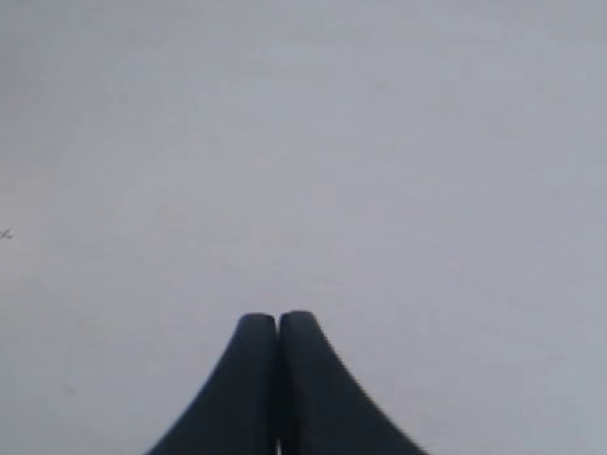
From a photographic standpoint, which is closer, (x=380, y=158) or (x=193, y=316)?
(x=193, y=316)

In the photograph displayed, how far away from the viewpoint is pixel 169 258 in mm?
388

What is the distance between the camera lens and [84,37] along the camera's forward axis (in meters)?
0.437

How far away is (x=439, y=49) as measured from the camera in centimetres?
43.9

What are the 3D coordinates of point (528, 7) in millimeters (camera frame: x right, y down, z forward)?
(156, -153, 451)

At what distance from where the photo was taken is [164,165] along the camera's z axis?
40.7 cm

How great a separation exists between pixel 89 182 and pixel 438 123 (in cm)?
22.7

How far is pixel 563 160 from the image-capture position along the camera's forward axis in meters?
0.414

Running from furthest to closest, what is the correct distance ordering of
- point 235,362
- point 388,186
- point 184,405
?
1. point 388,186
2. point 184,405
3. point 235,362

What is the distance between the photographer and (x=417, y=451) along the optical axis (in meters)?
0.077

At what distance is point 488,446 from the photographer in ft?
1.178

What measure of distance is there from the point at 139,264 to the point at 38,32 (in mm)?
188

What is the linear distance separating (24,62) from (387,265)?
279 mm

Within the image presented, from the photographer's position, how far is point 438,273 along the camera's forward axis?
1.274ft

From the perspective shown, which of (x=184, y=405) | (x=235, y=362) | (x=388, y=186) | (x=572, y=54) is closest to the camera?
(x=235, y=362)

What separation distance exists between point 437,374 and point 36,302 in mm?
233

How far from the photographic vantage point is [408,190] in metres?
0.405

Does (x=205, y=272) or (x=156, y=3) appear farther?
(x=156, y=3)

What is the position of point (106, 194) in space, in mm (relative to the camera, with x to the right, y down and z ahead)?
(-123, -20, 400)

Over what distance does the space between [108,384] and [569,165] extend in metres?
0.306

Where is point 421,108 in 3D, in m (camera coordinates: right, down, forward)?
(0.077, -0.078, 0.424)

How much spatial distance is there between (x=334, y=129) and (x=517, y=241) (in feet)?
0.428

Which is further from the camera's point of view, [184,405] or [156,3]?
[156,3]
